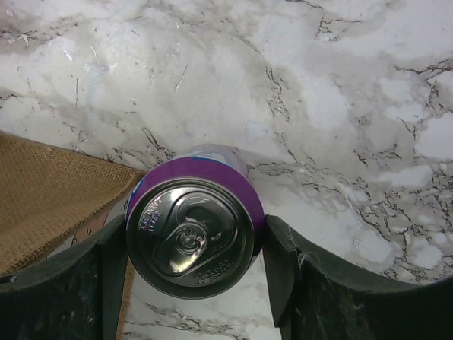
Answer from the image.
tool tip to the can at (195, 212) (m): 0.02
